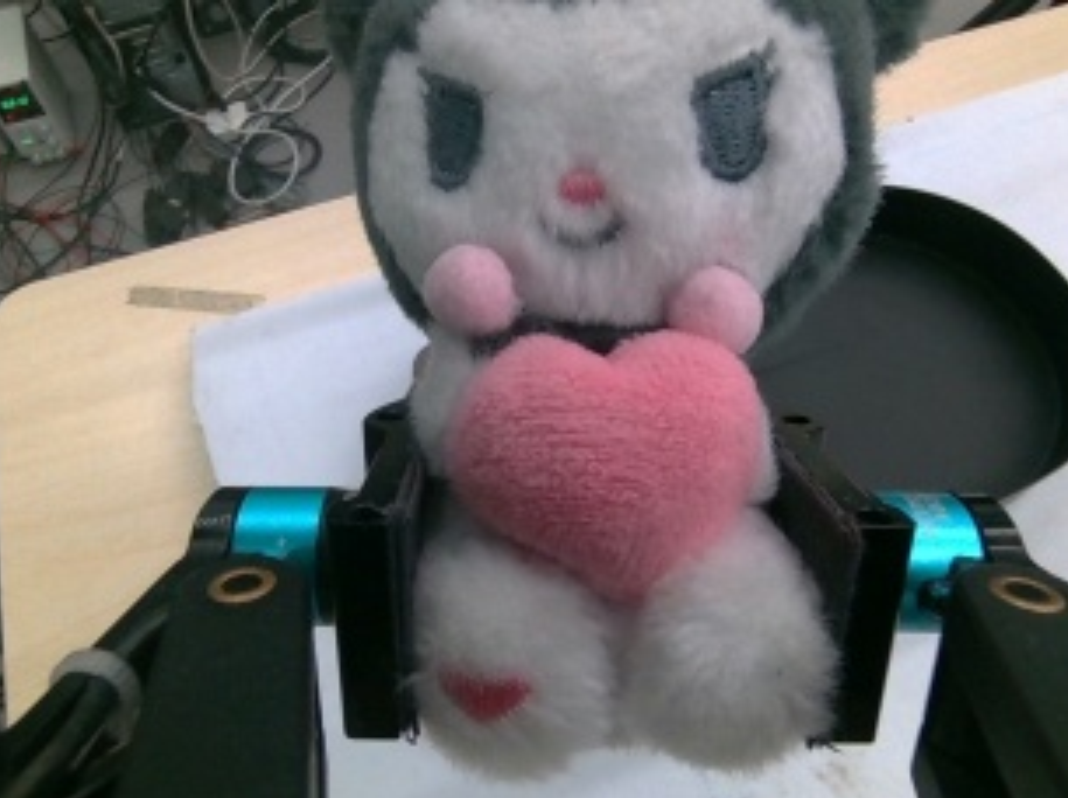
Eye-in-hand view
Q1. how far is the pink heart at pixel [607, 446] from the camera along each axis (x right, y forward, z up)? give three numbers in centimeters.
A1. (0.7, 5.6, -0.2)

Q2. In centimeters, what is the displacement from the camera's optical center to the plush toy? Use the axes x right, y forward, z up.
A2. (0.9, 6.3, 2.1)

